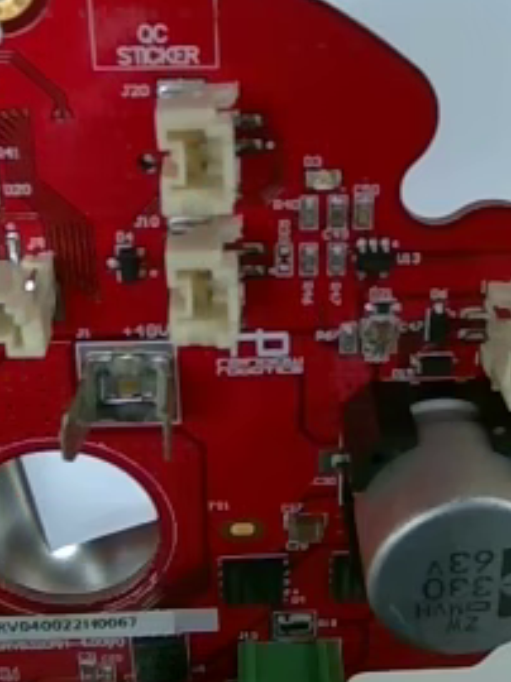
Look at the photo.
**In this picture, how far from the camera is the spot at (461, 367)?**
9.9 centimeters

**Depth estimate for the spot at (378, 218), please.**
9.2 centimeters

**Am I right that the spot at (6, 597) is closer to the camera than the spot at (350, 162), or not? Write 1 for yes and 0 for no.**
0

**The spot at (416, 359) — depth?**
9.8 centimeters

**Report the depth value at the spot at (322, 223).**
9.2 centimeters

